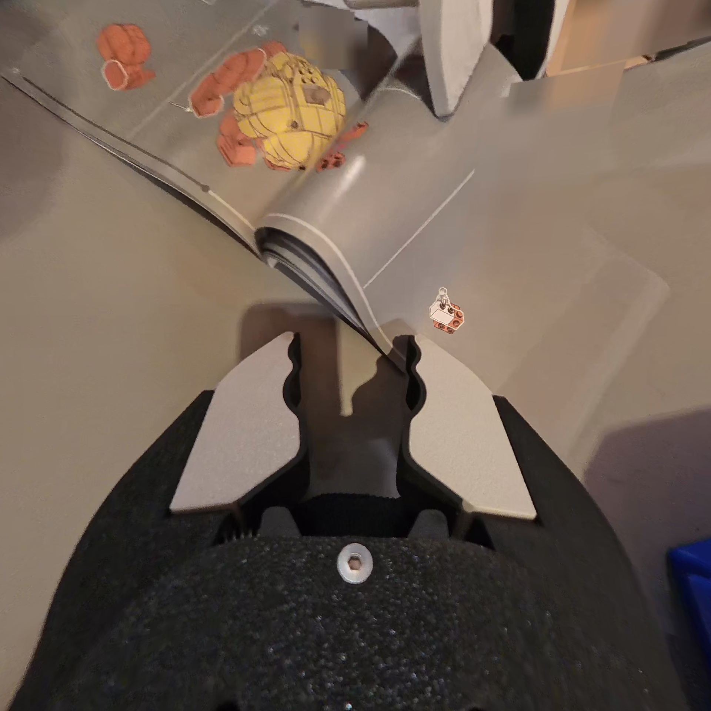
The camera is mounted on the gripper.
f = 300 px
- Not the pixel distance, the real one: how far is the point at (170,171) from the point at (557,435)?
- 0.222 m
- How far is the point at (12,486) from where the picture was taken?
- 0.133 m
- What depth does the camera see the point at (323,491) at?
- 0.141 m
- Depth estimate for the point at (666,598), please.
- 0.141 m
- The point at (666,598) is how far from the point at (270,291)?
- 0.242 m
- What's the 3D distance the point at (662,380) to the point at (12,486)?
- 0.320 m
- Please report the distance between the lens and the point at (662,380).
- 0.158 m
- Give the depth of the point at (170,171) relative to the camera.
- 0.133 m
